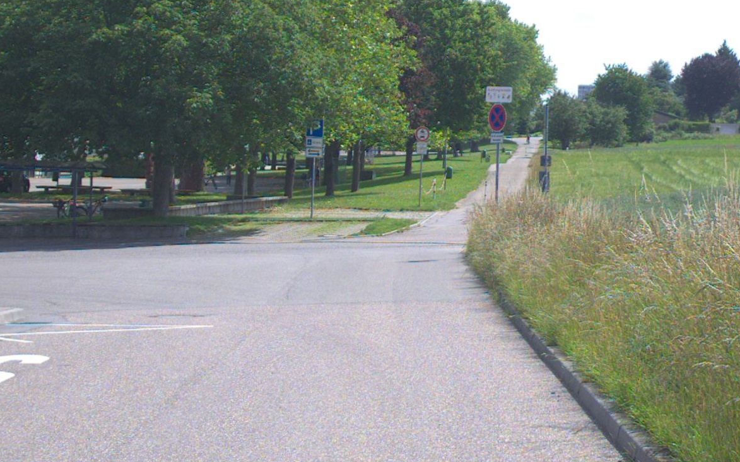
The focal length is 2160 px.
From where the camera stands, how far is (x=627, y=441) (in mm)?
13170

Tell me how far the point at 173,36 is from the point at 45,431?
53.9 metres

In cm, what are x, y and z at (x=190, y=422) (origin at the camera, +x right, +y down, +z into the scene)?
(-119, 126, 1436)

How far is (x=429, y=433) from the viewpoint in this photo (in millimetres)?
13682

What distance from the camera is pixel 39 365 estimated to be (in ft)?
61.2

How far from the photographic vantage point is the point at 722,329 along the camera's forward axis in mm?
11394

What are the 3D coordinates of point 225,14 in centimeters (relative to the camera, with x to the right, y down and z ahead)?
(-446, -663, 6691)

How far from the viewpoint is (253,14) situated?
6570 centimetres

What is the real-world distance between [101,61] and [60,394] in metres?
50.5

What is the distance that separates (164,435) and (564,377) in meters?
5.22

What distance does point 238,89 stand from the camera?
6531 cm

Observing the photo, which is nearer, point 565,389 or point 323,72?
point 565,389

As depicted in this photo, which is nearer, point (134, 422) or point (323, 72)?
point (134, 422)

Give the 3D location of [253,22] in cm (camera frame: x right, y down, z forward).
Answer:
(-362, -644, 6724)

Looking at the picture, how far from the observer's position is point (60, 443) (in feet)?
42.7

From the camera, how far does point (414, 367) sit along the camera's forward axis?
740 inches

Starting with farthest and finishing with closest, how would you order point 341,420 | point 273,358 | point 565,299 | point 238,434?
1. point 565,299
2. point 273,358
3. point 341,420
4. point 238,434

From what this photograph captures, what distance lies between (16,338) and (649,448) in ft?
35.0

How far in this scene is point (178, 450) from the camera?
12749mm

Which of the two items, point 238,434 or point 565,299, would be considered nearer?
point 238,434

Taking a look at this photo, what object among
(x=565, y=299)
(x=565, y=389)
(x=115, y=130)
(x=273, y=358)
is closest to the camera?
(x=565, y=389)

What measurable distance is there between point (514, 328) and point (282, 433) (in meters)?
11.0

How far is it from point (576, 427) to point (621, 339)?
1630 millimetres
